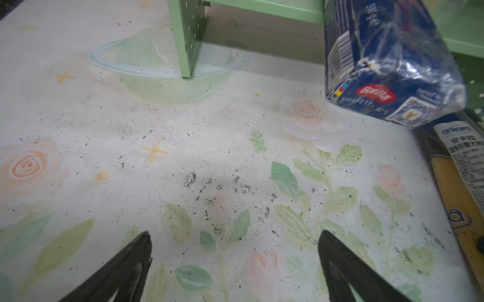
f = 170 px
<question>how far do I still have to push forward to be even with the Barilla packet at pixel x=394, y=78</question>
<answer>Approximately 46 mm.</answer>
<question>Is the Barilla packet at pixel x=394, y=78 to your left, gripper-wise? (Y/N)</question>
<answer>N.</answer>
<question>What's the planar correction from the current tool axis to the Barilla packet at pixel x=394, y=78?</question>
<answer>Right: 94 mm / up: 76 mm.</answer>
